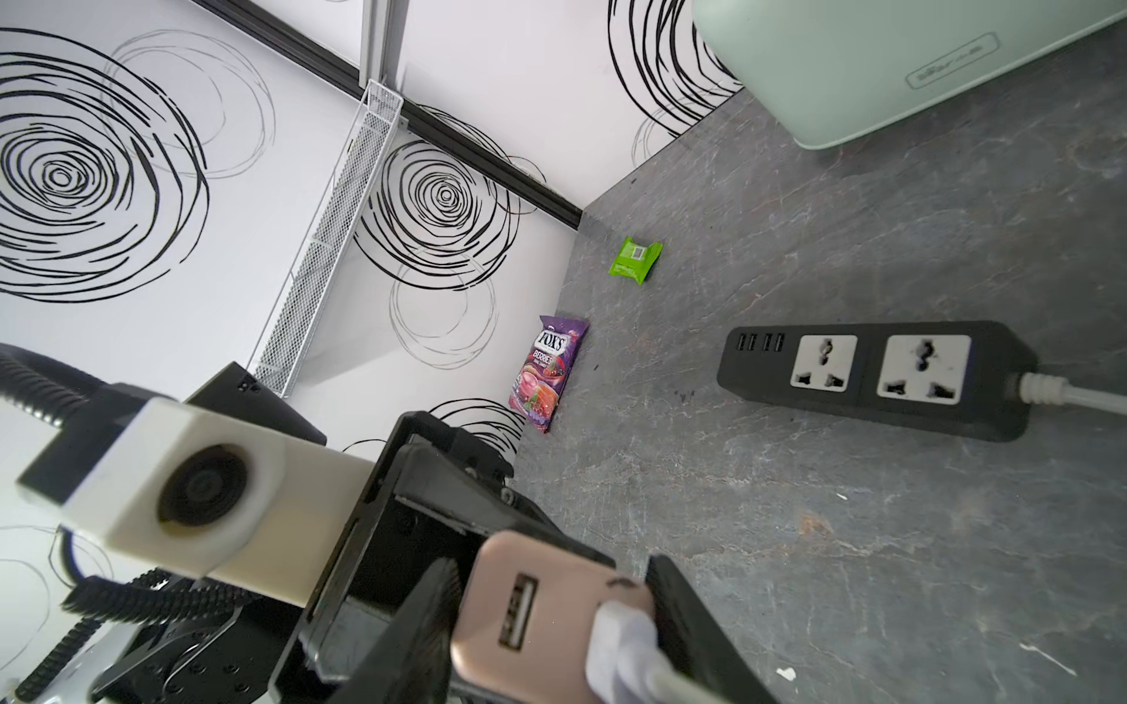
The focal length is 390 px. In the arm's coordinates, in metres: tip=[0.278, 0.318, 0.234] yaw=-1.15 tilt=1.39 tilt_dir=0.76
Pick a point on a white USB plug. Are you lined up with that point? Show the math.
White USB plug: at (623, 652)
Where the gripper would land if lowered straight down: (984, 650)
Offset right in the picture ≈ 0.021 m, after correcting for the viewing angle (in raw pixels, the point is left of the landing spot)
Offset up in the picture ≈ -0.016 m
Picture right, in the arm's axes = (cos(yaw), sin(yaw)) = (cos(-1.15), sin(-1.15)) = (0.408, -0.913)
Picture up, in the arm's axes = (-sin(yaw), cos(yaw)) = (0.913, 0.408)
Move = offset right * picture right + offset up * picture up = 0.021 * (0.408, -0.913) + (-0.016) * (0.913, 0.408) = (-0.006, -0.026) m
Goal = tip + move = (0.278, 0.318) + (-0.006, -0.026) = (0.272, 0.292) m
Length of the move = sqrt((-0.006)^2 + (-0.026)^2) = 0.027 m
Lined up (within 0.02 m)? 0.027 >= 0.02, so no
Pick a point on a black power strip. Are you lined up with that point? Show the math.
Black power strip: at (878, 377)
Where the gripper would land if lowered straight down: (984, 650)
Offset right in the picture ≈ 0.030 m, after correcting for the viewing angle (in raw pixels, the point is left of the landing spot)
Offset up in the picture ≈ 0.113 m
Picture right, in the arm's axes = (cos(yaw), sin(yaw)) = (cos(-1.15), sin(-1.15)) = (0.408, -0.913)
Picture up, in the arm's axes = (-sin(yaw), cos(yaw)) = (0.913, 0.408)
Move = offset right * picture right + offset up * picture up = 0.030 * (0.408, -0.913) + 0.113 * (0.913, 0.408) = (0.115, 0.019) m
Goal = tip + move = (0.278, 0.318) + (0.115, 0.019) = (0.393, 0.337) m
Length of the move = sqrt(0.115^2 + 0.019^2) = 0.117 m
Lined up (within 0.02 m)? 0.117 >= 0.02, so no
